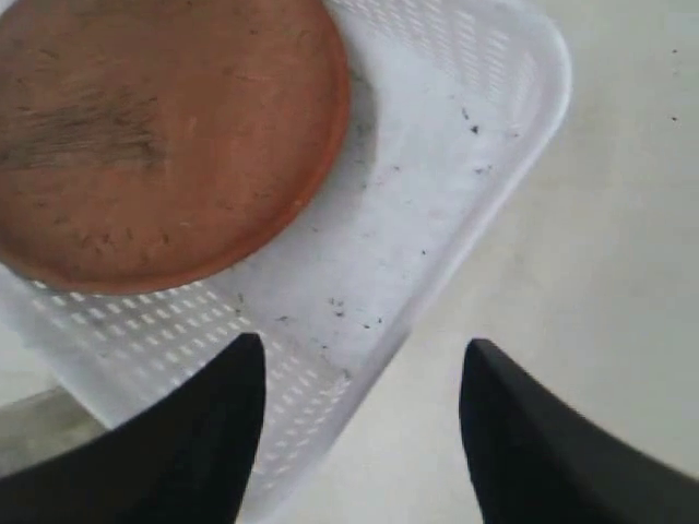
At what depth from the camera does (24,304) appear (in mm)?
182

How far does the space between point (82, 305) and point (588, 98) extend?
7.76 inches

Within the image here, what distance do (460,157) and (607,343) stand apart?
85mm

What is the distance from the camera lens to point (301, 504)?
0.772 feet

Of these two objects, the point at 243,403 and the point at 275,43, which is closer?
the point at 243,403

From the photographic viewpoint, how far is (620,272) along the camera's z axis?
189mm

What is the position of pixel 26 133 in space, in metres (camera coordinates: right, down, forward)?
(-0.115, -0.039, 0.195)

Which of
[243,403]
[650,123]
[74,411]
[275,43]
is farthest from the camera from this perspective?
[74,411]

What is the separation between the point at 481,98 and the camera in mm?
202

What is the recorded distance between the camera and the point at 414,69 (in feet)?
0.687

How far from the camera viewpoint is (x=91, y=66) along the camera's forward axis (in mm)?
207

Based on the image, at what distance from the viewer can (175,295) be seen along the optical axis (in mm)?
239

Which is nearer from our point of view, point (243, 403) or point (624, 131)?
point (243, 403)

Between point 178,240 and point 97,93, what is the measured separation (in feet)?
0.215

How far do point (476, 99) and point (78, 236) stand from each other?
15.2 centimetres

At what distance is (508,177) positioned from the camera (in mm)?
200

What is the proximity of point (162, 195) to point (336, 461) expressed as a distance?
0.130m

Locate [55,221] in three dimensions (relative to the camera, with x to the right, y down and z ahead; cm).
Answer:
(-10.2, -0.7, 18.9)

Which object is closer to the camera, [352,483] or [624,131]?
[624,131]

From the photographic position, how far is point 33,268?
7.18 inches

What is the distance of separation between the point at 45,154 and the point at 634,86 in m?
0.207

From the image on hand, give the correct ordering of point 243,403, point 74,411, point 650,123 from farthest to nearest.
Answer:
point 74,411
point 650,123
point 243,403

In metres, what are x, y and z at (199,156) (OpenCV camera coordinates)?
(-0.056, -0.032, 0.203)
